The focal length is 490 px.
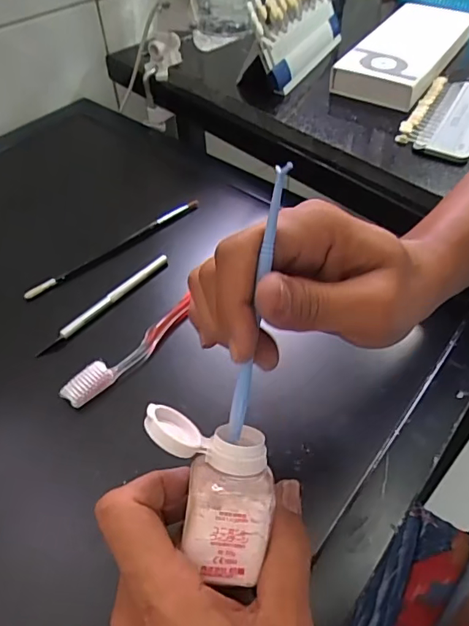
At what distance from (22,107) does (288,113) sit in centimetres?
37.8

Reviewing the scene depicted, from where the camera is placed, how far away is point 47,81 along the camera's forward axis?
644 millimetres

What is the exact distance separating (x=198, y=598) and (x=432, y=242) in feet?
0.712

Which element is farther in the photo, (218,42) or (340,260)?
(218,42)

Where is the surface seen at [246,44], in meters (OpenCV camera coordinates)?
(0.016, -0.343, 0.615)

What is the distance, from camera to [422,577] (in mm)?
406

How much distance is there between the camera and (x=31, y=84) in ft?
2.091

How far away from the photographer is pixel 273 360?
236 mm

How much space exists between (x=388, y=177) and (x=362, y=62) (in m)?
0.161

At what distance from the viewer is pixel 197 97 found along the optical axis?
1.795 feet

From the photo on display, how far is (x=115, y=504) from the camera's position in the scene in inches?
9.05

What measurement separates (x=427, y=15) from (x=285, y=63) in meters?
0.225

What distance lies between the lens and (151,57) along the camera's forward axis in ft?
1.863

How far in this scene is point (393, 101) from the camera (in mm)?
494

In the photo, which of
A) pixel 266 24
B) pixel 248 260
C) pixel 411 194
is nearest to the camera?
pixel 248 260

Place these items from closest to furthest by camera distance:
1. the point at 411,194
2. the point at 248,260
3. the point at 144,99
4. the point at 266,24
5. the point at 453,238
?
1. the point at 248,260
2. the point at 453,238
3. the point at 411,194
4. the point at 266,24
5. the point at 144,99

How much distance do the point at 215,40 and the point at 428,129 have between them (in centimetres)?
31.9

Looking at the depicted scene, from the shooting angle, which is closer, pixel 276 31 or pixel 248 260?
pixel 248 260

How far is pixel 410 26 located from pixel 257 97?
0.227 metres

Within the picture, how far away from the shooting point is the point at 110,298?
1.394 ft

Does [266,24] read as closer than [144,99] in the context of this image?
Yes

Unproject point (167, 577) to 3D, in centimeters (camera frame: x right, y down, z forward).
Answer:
(-2.9, 11.3, 21.7)

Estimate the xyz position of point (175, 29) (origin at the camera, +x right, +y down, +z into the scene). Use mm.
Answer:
(-67, -322, 550)
